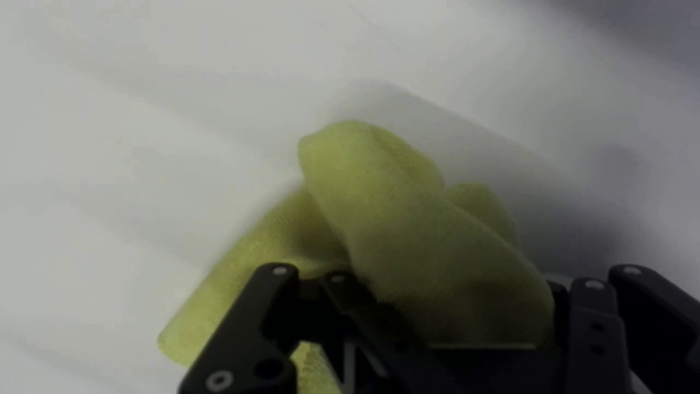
Prompt: Depth of pixel (67, 21) from the viewer?
Response: 160 millimeters

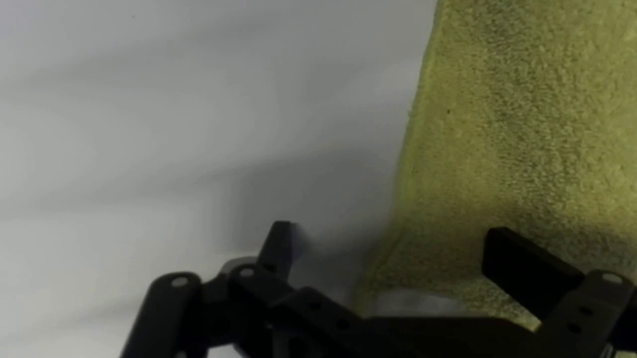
Prompt: Depth of pixel (33, 320) from the viewer?
Response: 164 millimeters

